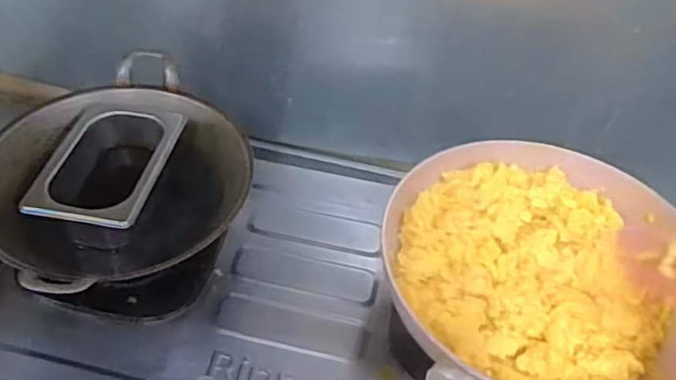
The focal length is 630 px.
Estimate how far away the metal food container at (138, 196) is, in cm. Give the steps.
Opposite edges: (20, 212), (185, 117)
Physical size ≈ 19.9 cm
Size in the image = √((185 - 20)² + (212 - 117)²) = 190 px
Distance from the camera = focal length · physical size / size in the image = 630 · 19.9 / 190 = 66.0 cm
